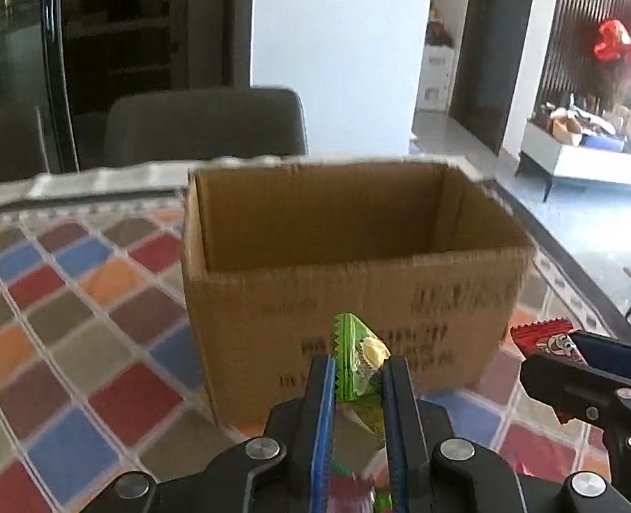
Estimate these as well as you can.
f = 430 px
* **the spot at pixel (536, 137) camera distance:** 7.3 feet
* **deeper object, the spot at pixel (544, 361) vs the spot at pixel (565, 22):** the spot at pixel (565, 22)
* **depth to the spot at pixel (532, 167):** 7.8 feet
